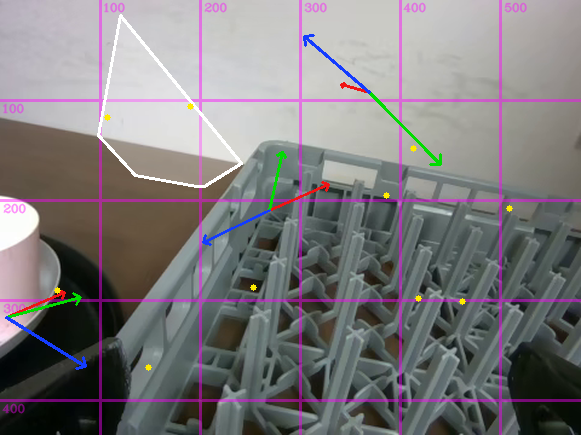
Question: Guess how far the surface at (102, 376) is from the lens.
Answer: Maybe 8.8 centimetres.

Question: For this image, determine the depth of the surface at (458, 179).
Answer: 43.0 centimetres or so.

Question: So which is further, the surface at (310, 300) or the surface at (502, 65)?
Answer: The surface at (502, 65) is more distant.

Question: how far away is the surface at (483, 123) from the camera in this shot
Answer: That's 54.8 centimetres.

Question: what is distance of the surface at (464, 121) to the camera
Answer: Somewhere near 55.1 centimetres.

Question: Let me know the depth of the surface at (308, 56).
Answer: Around 54.6 centimetres.

